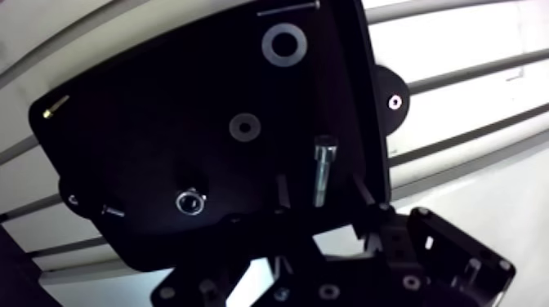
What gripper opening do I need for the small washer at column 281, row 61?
Around 0.9 in

